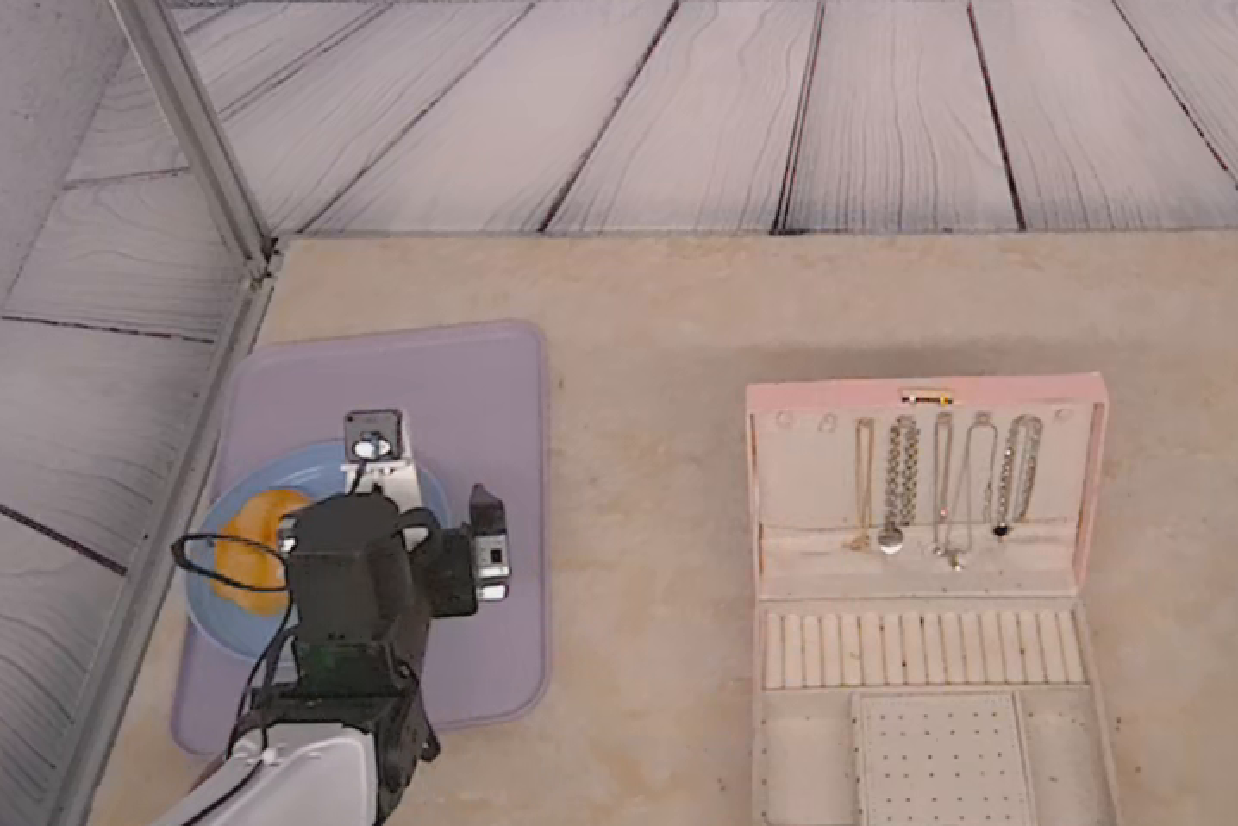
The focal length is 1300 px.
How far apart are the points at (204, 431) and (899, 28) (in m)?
0.708
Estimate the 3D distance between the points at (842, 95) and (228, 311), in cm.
61.8
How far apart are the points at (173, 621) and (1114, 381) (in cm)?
74.3
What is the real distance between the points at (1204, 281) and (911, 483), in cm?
47.2
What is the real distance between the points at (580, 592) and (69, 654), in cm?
38.1
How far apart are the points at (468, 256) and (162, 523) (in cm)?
35.2
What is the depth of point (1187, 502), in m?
1.058
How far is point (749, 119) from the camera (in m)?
1.165
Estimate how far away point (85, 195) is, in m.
1.000
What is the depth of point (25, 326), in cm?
91.8
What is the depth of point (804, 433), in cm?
84.2
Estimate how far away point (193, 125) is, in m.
1.140
